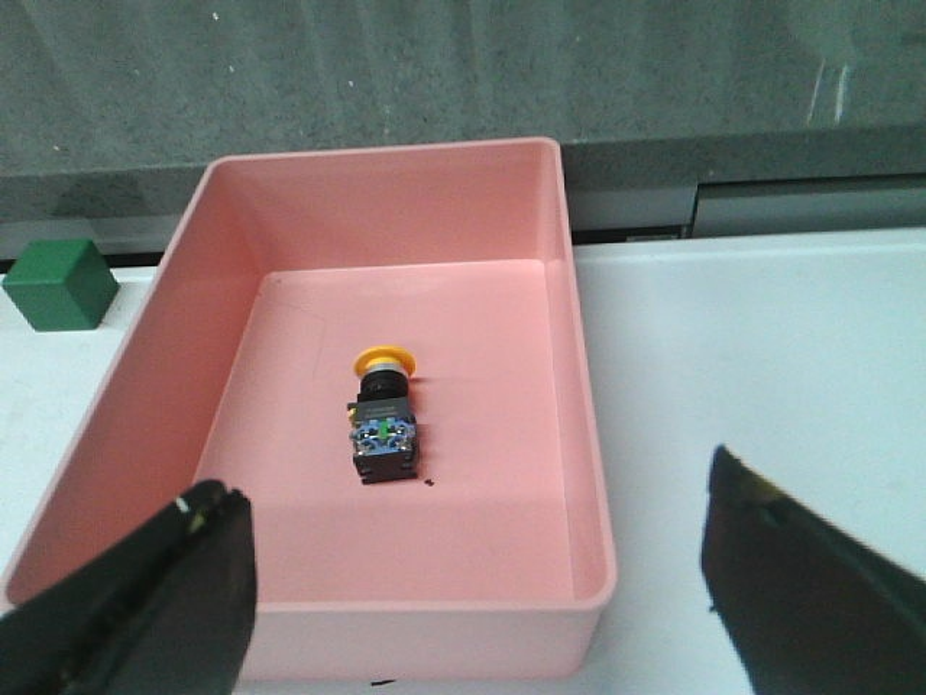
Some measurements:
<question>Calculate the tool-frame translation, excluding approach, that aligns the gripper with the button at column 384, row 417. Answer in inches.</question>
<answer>It's 1.9 inches to the left and 4.6 inches down in the gripper's frame.</answer>
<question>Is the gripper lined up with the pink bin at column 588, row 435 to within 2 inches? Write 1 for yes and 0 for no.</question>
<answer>0</answer>
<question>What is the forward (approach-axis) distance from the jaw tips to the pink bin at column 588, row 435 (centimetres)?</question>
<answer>16.8 centimetres more.</answer>
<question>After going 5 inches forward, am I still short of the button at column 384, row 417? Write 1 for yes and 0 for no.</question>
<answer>1</answer>
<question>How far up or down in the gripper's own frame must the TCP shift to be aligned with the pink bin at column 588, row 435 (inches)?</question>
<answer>The gripper should go 3.0 inches down.</answer>
